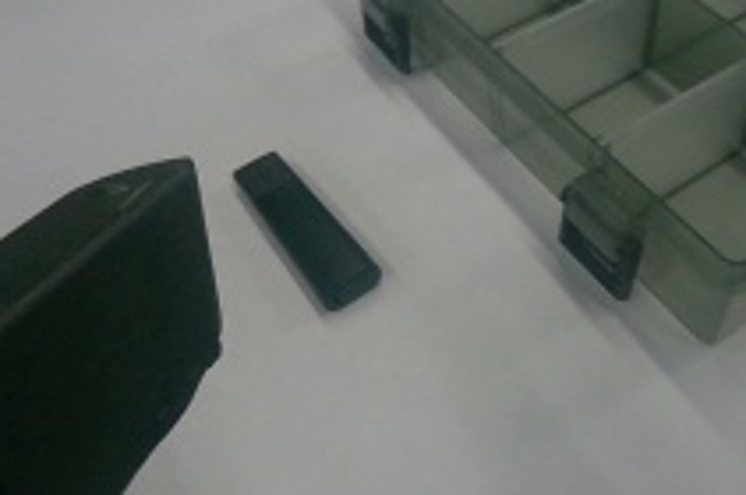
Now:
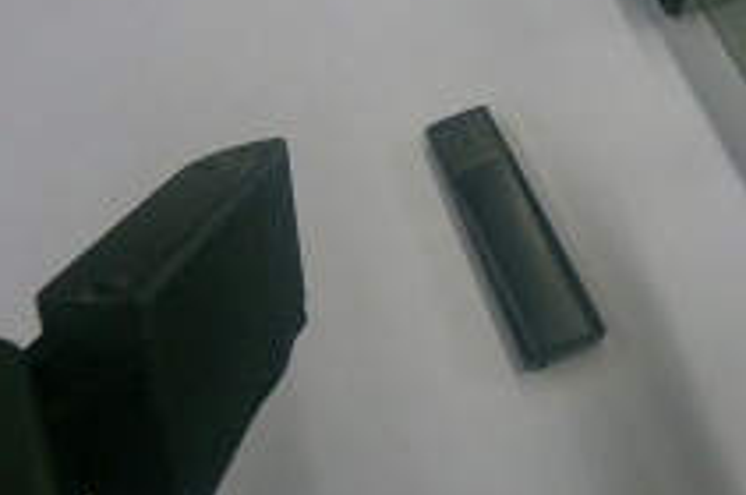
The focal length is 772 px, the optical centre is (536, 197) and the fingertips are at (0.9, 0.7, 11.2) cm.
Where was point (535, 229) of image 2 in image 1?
[323, 221]
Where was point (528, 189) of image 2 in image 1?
[314, 197]
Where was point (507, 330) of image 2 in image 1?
[311, 291]
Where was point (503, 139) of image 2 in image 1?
[291, 170]
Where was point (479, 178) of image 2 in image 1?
[276, 196]
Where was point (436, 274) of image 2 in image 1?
[253, 268]
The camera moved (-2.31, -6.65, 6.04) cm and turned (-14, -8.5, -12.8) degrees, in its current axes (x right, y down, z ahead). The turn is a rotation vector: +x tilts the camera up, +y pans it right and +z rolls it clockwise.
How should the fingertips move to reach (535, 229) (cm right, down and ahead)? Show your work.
In image 1: (323, 221)
Lens distortion: small
Without the rotation = (323, 221) rotated by (14, 8.5, 12.8) degrees = (459, -3)
Parallax in y = -3 - 229 = -232 px
Pixels from centre = -3 - 197 = -200 px
Depth = (focal length · move down - pixels from centre · move ahead) / parallax = (772 · (-6.65) - (-200) · 6.04) / (-232) = (-5133.8 - (-1208)) / (-232) = -3925.8 / (-232) = 16.9 cm
Right of the camera = (x - centre x) · depth / focal length = (535 - 536) · 16.9 / 772 = 0.0 cm
Down from the camera = (y - centre y) · depth / focal length = (229 - 197) · 16.9 / 772 = 0.7 cm
Offset = (right, down, depth) - fingertips = (0.0, 0.7, 16.9) - (0.9, 0.7, 11.2) = (-0.9, 0.0, 5.7) cm
Would the fingertips close on that exact spot? no
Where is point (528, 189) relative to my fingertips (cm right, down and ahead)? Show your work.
In image 1: (314, 197)
Lens distortion: small
Without the rotation = (314, 197) rotated by (14, 8.5, 12.8) degrees = (454, -29)
Parallax in y = -29 - 189 = -218 px
Pixels from centre = -29 - 197 = -226 px
Depth = (focal length · move down - pixels from centre · move ahead) / parallax = (772 · (-6.65) - (-226) · 6.04) / (-218) = (-5133.8 - (-1365.04)) / (-218) = -3768.76 / (-218) = 17.3 cm
Right of the camera = (x - centre x) · depth / focal length = (528 - 536) · 17.3 / 772 = -0.2 cm
Down from the camera = (y - centre y) · depth / focal length = (189 - 197) · 17.3 / 772 = -0.2 cm
Offset = (right, down, depth) - fingertips = (-0.2, -0.2, 17.3) - (0.9, 0.7, 11.2) = (-1.1, -0.9, 6.1) cm
Would the fingertips close on that exact spot? no
